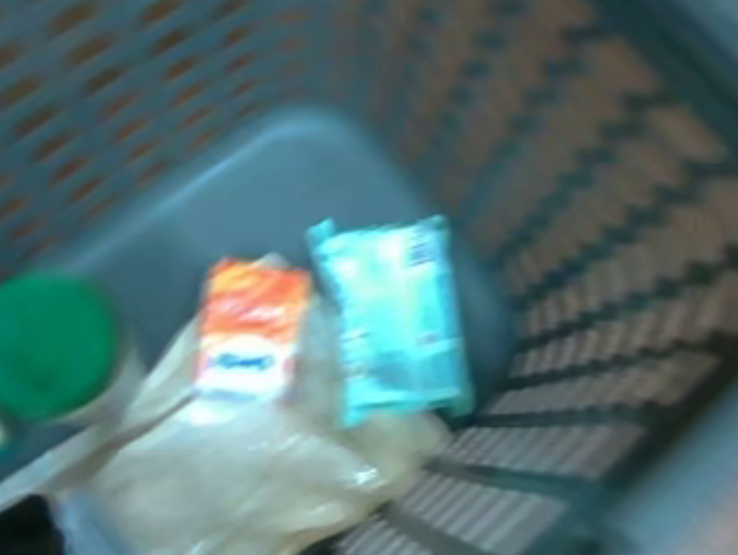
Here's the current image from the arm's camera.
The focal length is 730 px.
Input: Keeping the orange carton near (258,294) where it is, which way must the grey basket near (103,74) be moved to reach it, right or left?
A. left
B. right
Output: B. right
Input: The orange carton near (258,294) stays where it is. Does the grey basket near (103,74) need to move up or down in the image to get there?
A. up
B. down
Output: B. down
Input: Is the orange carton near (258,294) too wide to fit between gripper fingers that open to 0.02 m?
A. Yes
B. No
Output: A. Yes
